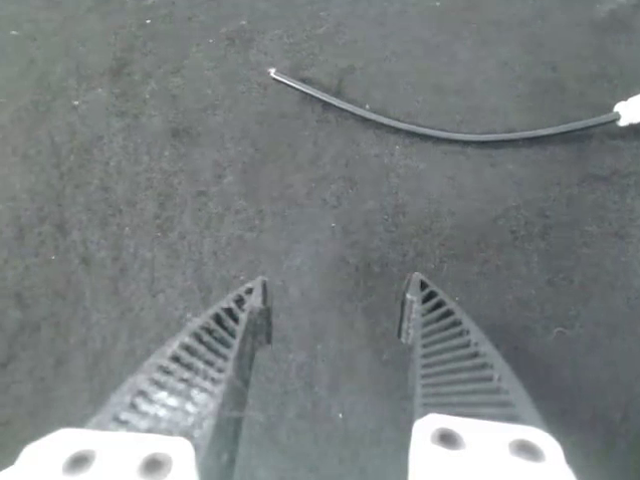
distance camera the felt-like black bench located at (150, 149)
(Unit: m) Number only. 0.187
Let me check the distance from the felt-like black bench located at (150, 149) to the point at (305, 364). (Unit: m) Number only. 0.107
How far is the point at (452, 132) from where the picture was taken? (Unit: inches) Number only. 6.9
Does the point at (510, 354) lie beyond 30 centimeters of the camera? no
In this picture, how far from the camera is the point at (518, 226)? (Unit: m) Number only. 0.163
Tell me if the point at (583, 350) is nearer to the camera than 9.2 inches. yes
